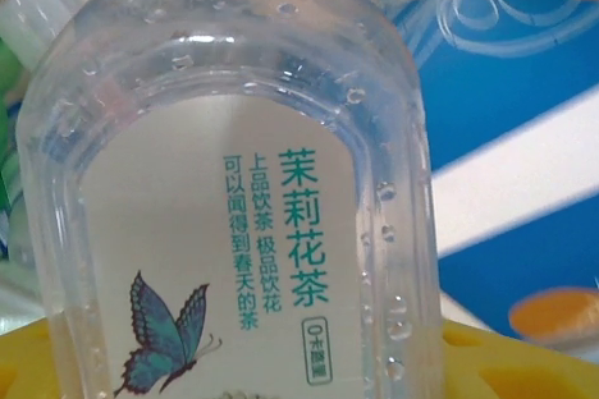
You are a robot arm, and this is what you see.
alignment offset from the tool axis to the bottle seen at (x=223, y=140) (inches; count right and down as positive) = [+0, -2]
